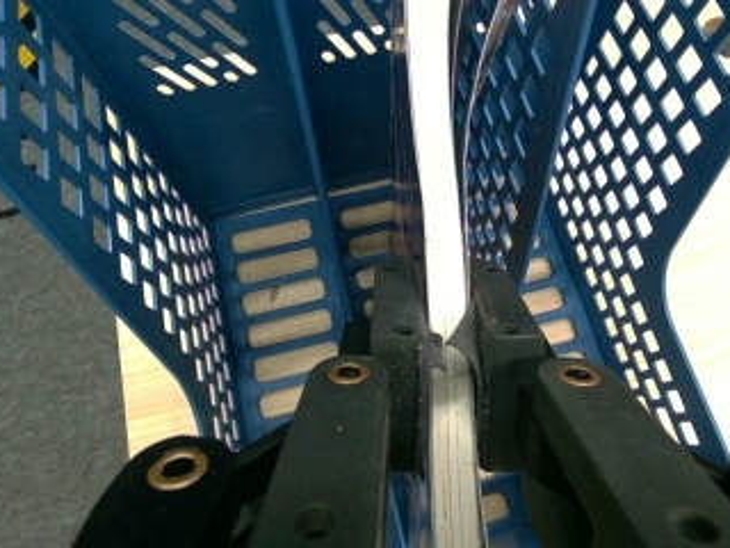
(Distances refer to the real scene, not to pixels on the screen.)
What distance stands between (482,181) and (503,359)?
0.189m

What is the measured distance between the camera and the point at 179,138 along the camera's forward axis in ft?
0.938

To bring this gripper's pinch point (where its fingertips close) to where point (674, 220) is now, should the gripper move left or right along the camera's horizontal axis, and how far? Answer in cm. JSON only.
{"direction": "right", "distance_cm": 13.5}

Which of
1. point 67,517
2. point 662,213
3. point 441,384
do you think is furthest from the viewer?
point 67,517

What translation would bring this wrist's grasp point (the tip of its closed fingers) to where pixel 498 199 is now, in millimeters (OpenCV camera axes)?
(48, -43, 124)

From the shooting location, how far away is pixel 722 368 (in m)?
0.332

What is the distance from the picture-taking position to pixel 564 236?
34.7 cm

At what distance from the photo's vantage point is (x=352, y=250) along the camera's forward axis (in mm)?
368

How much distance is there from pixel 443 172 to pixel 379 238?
27.5cm

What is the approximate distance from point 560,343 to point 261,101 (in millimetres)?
248

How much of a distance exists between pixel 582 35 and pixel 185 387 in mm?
217

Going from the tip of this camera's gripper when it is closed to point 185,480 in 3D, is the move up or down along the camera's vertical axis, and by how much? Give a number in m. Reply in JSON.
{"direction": "down", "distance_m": 0.017}

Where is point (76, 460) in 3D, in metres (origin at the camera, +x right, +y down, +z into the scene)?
(-0.515, 0.333, 0.913)

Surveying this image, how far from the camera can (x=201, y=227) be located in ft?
1.111

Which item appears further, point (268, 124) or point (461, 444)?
point (268, 124)

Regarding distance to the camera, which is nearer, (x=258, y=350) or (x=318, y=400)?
(x=318, y=400)

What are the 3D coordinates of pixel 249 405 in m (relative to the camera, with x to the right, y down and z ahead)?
(-0.076, 0.087, 0.334)

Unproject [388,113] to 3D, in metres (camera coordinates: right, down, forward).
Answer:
(0.015, -0.100, 0.306)

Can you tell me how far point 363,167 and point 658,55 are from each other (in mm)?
199

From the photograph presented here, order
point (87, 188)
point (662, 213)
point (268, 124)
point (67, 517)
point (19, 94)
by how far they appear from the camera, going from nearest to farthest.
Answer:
1. point (19, 94)
2. point (87, 188)
3. point (662, 213)
4. point (268, 124)
5. point (67, 517)

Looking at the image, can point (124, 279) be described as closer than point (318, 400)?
No

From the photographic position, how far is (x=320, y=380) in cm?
7.4

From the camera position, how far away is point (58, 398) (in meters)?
0.953

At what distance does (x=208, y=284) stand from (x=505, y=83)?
0.216 meters

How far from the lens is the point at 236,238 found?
0.372 meters

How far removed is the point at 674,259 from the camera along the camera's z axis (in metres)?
0.359

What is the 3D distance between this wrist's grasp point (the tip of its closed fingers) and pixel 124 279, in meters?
0.140
